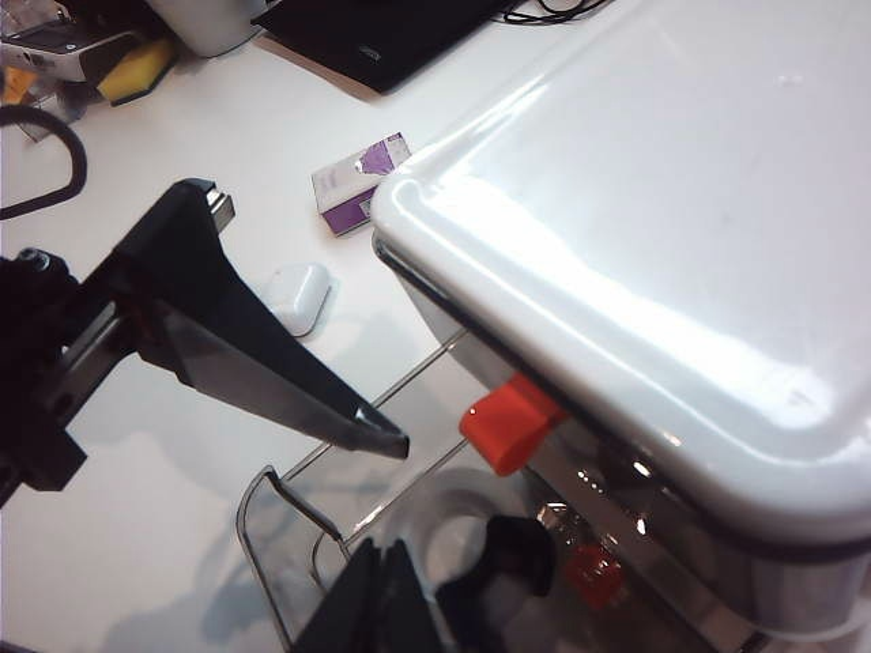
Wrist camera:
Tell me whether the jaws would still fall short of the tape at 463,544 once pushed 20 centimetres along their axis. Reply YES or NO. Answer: NO
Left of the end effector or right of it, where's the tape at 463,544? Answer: right
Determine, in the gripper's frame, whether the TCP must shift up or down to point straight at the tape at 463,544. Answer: down
